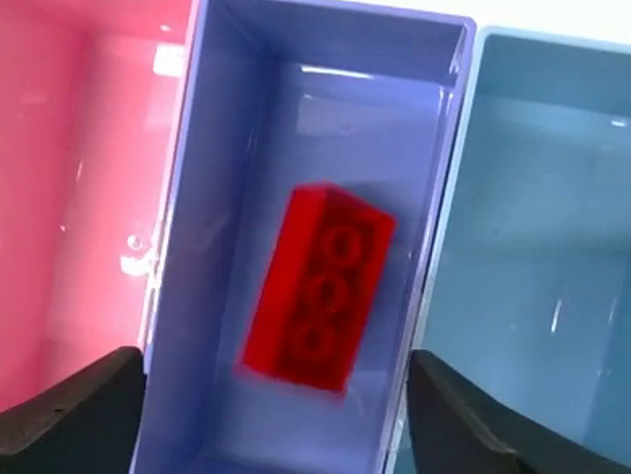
the small red plastic brick @ <335, 238> broader than 8 centimetres
No
Checking: how far is the small red plastic brick @ <335, 238> from my camera right now in cm?
20.5
What would the small red plastic brick @ <335, 238> measure tip to tip in cm?
6.6
